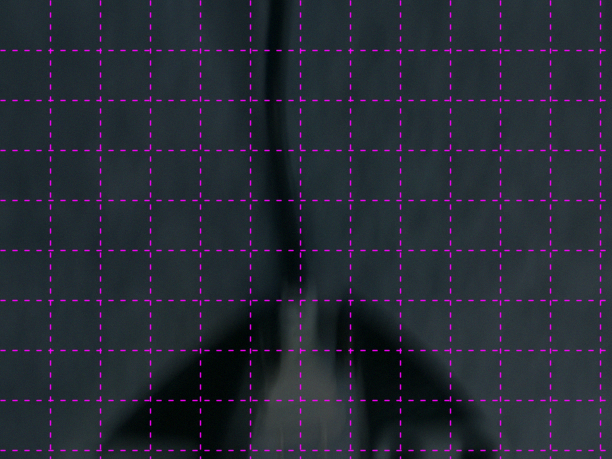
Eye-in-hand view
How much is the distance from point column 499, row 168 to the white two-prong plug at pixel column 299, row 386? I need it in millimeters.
78mm

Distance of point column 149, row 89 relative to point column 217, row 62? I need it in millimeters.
Close to 16mm.

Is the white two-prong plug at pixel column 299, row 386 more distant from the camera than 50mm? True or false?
true

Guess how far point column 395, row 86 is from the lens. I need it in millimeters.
I'd say 103mm.

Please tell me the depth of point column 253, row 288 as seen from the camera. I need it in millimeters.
About 117mm from the camera.

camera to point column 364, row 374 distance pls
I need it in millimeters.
Roughly 95mm from the viewpoint.

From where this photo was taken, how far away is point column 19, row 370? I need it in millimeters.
Somewhere near 114mm.

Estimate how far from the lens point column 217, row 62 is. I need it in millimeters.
95mm from the camera.

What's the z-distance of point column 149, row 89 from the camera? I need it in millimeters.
Point column 149, row 89 sits about 96mm away.

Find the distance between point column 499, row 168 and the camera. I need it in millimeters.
The camera is 115mm from point column 499, row 168.

